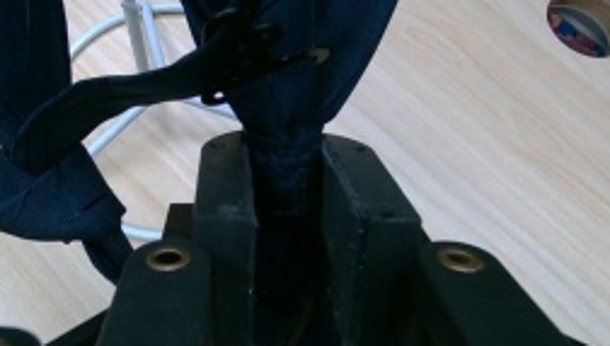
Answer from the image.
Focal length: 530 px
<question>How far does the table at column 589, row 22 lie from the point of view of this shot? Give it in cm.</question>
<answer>roughly 34.5 centimeters</answer>
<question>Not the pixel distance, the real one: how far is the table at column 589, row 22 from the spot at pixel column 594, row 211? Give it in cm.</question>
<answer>roughly 12.8 centimeters</answer>
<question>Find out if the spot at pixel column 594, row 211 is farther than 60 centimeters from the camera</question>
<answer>nope</answer>
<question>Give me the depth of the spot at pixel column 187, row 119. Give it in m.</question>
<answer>roughly 0.274 meters</answer>
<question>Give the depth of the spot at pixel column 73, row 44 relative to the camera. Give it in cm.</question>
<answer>roughly 27.7 centimeters</answer>
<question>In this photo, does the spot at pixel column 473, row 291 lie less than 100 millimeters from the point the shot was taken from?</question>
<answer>yep</answer>
